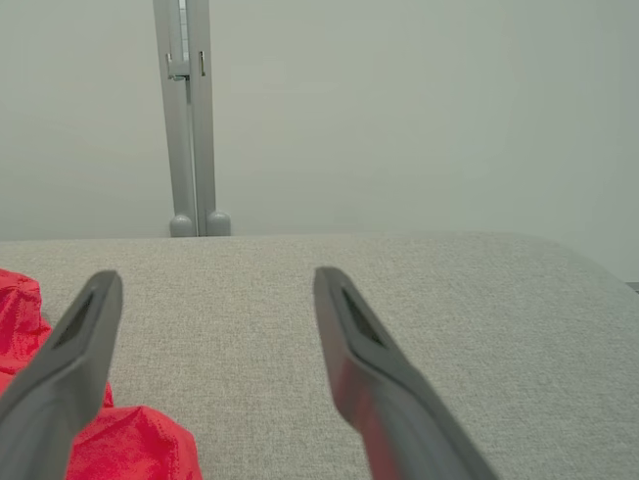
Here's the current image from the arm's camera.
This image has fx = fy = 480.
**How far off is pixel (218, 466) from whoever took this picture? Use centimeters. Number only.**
25.2

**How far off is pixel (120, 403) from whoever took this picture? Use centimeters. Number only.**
27.2

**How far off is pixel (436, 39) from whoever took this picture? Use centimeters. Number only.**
70.9

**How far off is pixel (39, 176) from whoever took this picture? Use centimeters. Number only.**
66.7

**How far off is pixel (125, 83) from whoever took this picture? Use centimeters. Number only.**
63.8

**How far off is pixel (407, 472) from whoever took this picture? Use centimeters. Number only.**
7.1

